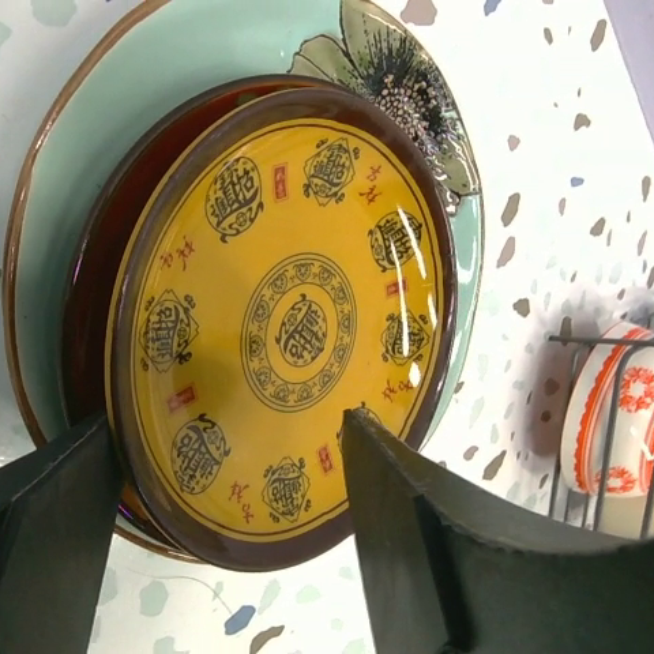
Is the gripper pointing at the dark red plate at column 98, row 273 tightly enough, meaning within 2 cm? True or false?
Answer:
False.
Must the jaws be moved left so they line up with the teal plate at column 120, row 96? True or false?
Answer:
True.
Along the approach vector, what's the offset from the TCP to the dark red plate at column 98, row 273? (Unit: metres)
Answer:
0.015 m.
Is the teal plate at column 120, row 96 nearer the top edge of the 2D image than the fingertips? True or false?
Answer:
True.
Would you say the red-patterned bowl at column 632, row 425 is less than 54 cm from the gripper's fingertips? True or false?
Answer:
True.
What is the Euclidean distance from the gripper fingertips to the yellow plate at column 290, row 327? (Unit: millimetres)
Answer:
41 mm.
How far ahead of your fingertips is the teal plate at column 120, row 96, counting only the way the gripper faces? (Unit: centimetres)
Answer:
5.6 cm.
